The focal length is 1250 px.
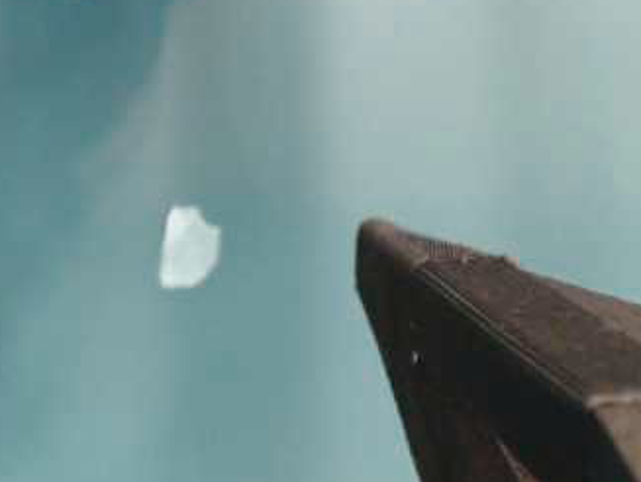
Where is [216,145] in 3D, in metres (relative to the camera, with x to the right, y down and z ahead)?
(-0.023, -0.021, 0.275)

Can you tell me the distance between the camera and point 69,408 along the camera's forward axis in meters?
0.255

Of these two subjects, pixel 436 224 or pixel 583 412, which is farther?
pixel 436 224

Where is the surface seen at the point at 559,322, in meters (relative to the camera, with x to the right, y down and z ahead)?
(0.022, 0.008, 0.120)

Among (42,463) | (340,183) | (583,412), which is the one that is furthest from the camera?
(340,183)

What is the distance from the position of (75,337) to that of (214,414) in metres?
0.033

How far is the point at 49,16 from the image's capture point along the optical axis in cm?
27.7

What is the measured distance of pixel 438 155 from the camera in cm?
28.3

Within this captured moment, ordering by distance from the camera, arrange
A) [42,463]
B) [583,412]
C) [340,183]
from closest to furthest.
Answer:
[583,412], [42,463], [340,183]

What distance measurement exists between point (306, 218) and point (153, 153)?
0.036 meters

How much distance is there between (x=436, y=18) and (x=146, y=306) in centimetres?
9.6

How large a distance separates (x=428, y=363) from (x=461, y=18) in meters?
0.164

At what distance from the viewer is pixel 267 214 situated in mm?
273

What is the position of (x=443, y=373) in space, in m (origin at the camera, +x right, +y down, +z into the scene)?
(0.013, 0.014, 0.139)

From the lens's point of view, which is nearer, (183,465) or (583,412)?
(583,412)

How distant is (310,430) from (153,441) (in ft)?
0.107

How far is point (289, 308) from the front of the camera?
0.268m

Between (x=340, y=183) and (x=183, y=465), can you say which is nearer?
(x=183, y=465)

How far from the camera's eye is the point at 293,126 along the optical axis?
0.280 meters

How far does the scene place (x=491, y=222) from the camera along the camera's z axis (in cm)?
28.1

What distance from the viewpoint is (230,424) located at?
0.851 ft

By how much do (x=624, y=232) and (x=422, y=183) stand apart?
46 millimetres

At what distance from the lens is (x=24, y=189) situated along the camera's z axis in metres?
0.266
